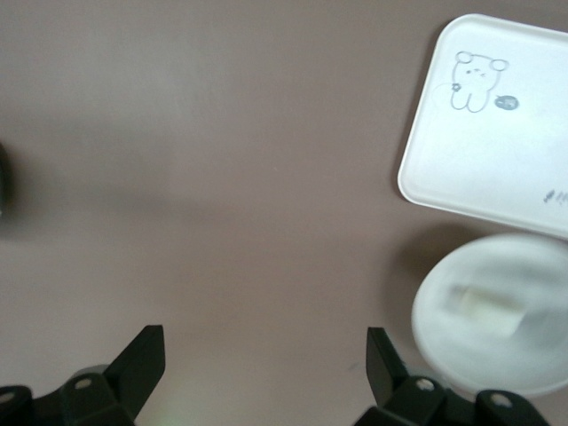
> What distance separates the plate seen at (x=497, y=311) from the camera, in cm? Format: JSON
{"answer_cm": 46.9}
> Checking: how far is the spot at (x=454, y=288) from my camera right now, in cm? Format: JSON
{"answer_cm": 46.7}
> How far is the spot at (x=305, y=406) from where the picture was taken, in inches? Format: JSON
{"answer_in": 21.0}
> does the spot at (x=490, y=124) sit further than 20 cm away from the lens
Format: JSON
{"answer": true}
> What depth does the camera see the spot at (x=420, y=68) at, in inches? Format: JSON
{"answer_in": 15.9}
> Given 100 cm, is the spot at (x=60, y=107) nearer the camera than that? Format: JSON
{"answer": true}
